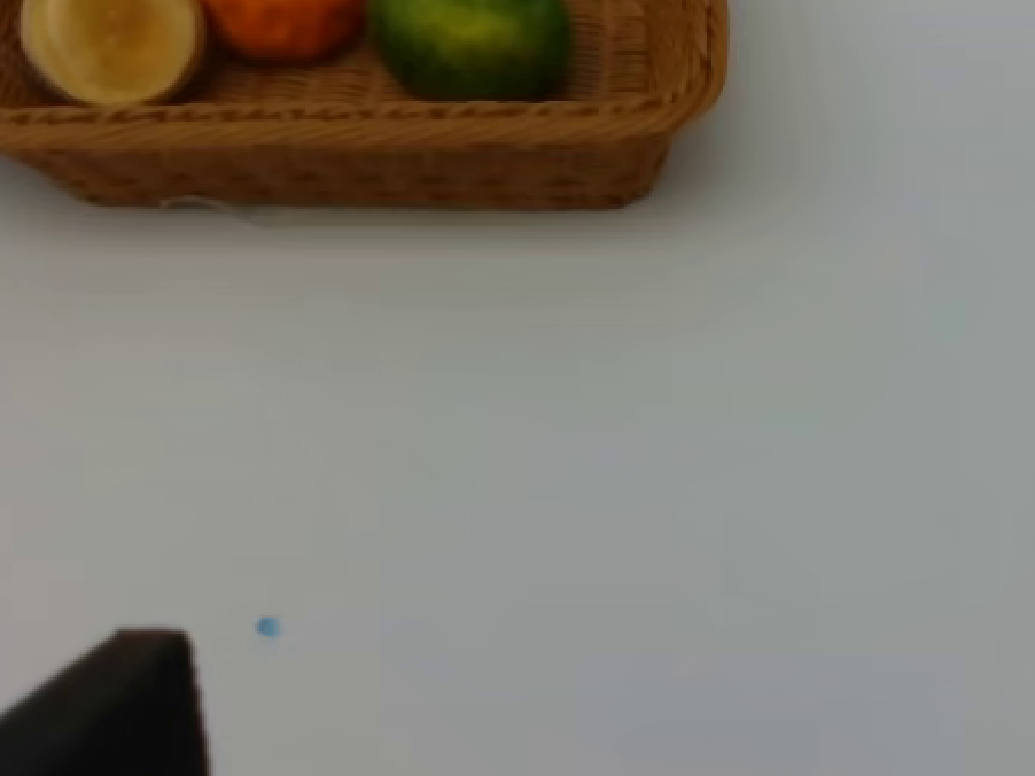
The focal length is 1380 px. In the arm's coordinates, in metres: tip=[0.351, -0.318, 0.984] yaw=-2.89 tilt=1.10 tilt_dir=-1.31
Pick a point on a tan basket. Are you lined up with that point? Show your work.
Tan basket: pixel (352, 152)
Where the gripper would land, going straight down: below the picture
Error right in the picture ~ -0.124 m
Error up in the picture ~ 0.323 m
Picture right, in the arm's axes = (cos(yaw), sin(yaw)) = (cos(-2.89), sin(-2.89)) = (-0.969, -0.249)
Picture up, in the arm's axes = (-sin(yaw), cos(yaw)) = (0.249, -0.969)
Move = error right * picture right + error up * picture up = -0.124 * (-0.969, -0.249) + 0.323 * (0.249, -0.969) = (0.201, -0.282) m
Target = tip + move = (0.351, -0.318) + (0.201, -0.282) = (0.552, -0.600) m
Length of the move = sqrt(0.201**2 + (-0.282)**2) = 0.346 m
Lined up (within 0.02 m)? 0.346 >= 0.02, so no
